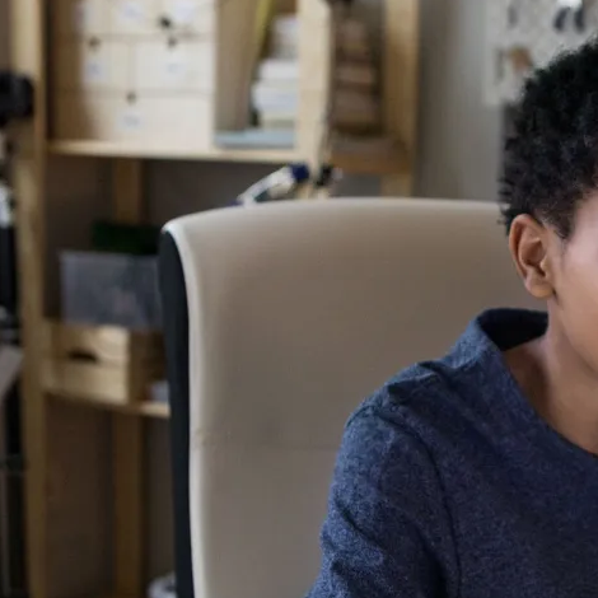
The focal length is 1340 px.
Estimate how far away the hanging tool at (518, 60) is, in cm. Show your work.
Edge pixels: (498, 62), (533, 62)
Actual span parallel to the image plane ≈ 6.1 cm
Span in the image = 533 − 498 = 35 px
Depth = focal length × actual span / span in the image = 1340 × 6.1 / 35 = 233.5 cm
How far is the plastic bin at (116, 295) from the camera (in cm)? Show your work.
Edge pixels: (60, 289), (158, 289)
Actual span parallel to the image plane ≈ 19.1 cm
Span in the image = 158 − 60 = 98 px
Depth = focal length × actual span / span in the image = 1340 × 19.1 / 98 = 261.2 cm
